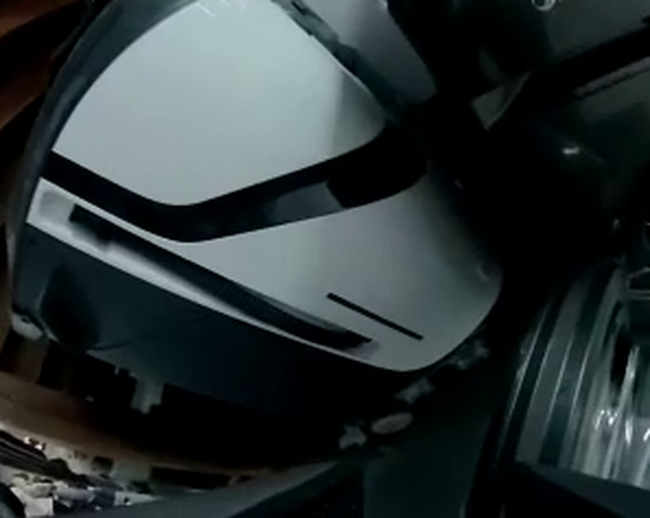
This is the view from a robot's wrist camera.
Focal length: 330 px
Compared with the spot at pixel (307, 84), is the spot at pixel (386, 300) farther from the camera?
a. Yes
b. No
a
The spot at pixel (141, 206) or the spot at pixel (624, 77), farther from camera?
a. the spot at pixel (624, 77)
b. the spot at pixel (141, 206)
b
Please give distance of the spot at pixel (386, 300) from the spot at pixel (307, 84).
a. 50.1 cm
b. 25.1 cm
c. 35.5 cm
c
